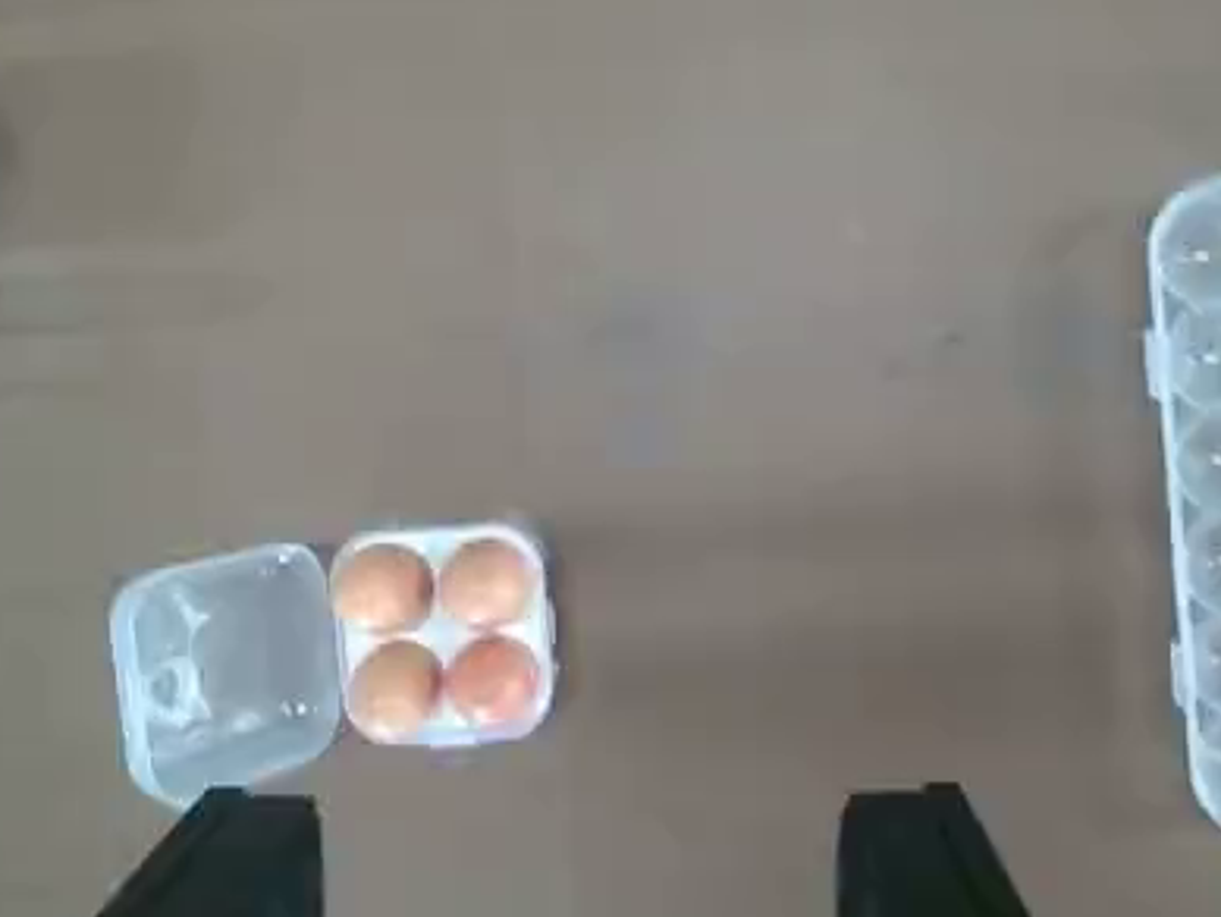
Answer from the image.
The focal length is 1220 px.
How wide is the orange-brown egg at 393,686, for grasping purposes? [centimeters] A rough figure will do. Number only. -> 5
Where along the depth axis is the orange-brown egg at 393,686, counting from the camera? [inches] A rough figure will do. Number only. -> 22
